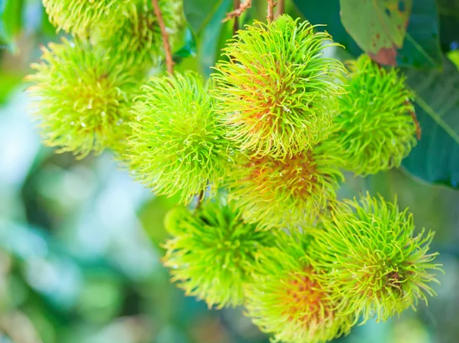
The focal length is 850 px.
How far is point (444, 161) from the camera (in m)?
0.45
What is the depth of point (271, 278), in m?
0.40
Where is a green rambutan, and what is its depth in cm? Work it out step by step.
Position in the image: (277, 88)
Endpoints: (269, 155), (288, 15)
Size in the image = √((288 − 269)² + (155 − 15)²) = 141 px
Physical size ≈ 6.0 cm
Distance from the camera = focal length × physical size ÷ size in the image = 850 × 6.0 ÷ 141 = 36.2 cm
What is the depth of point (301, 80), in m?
0.36
